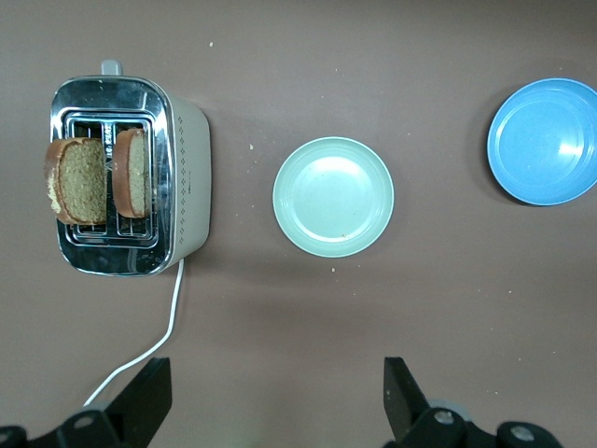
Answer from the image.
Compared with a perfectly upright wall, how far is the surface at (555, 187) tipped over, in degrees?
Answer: 76
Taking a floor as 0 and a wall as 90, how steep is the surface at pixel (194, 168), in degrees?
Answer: 90
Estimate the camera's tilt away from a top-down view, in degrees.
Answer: 8
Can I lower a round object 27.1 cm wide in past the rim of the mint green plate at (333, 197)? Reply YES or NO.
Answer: NO
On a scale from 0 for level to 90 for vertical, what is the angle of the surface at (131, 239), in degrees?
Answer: 6
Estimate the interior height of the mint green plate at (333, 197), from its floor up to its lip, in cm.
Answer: 1.5
